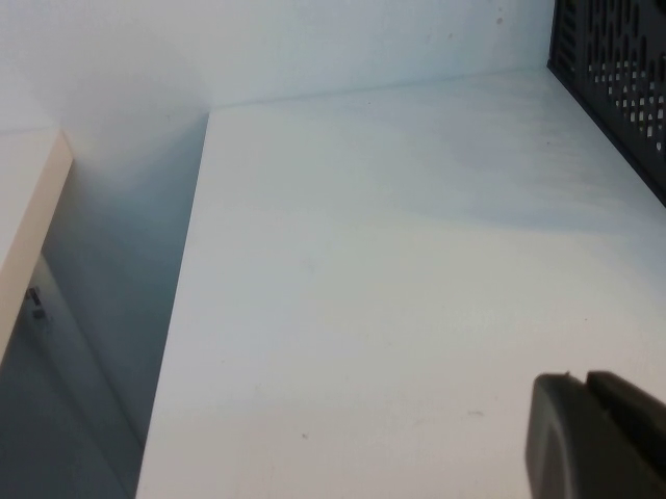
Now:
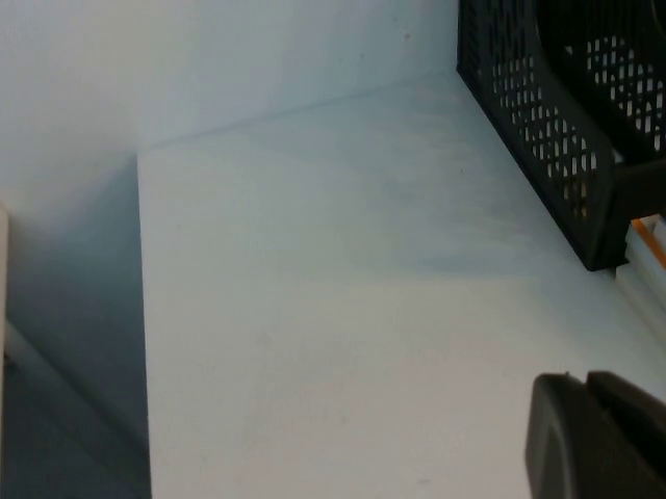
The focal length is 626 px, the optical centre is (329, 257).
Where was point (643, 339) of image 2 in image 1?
out of view
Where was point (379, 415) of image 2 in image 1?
[431, 346]
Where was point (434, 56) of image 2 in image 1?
[527, 48]
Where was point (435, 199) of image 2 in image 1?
[517, 166]
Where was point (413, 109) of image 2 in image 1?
[500, 95]
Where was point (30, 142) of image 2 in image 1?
[109, 76]
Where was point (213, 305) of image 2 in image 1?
[262, 234]
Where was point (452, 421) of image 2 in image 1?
[519, 360]
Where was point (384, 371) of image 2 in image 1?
[442, 307]
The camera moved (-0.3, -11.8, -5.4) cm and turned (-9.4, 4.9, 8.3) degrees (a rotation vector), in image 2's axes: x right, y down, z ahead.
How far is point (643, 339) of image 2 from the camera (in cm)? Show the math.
Match in image 1: out of view, so can't triangulate
Depth by eye ≈ 41.4 cm
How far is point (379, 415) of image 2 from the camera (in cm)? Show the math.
Match in image 1: (431, 346)
Lens distortion: small
With the camera's turn undone = (431, 346) rotated by (9.4, -4.9, -8.3) degrees = (380, 231)
Disparity in y = 231 - 415 = -184 px
Pixels from centre = 231 - 257 = -26 px
Depth = (focal length · move down - pixels from centre · move ahead) / disparity = (626 · (-11.8) - (-26) · (-5.4)) / (-184) = (-7386.8 - 140.4) / (-184) = -7527.2 / (-184) = 40.9 cm
